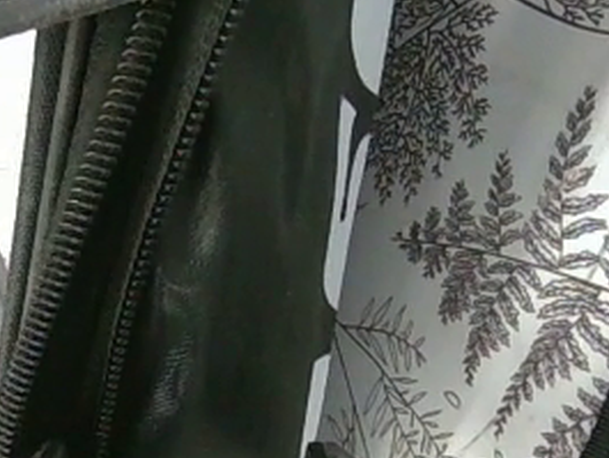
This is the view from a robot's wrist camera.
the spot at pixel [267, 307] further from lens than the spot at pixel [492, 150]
No.
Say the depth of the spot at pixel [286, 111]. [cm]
13.9 cm.
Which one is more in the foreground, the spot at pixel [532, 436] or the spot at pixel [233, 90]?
The spot at pixel [233, 90].
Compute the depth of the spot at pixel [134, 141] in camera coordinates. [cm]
12.6 cm.
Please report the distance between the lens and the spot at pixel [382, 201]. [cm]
22.0 cm.
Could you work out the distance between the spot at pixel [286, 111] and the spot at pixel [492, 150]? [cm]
7.3 cm.
